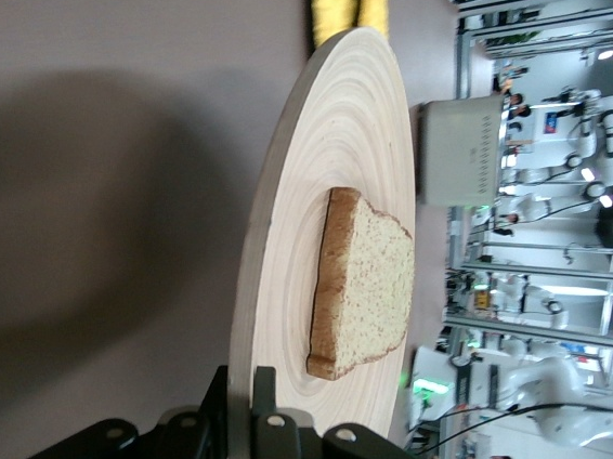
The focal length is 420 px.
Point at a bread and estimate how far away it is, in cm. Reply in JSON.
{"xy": [364, 289], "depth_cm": 27.8}
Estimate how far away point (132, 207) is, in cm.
24.1
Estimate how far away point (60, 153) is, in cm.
20.0
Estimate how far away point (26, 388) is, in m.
0.193
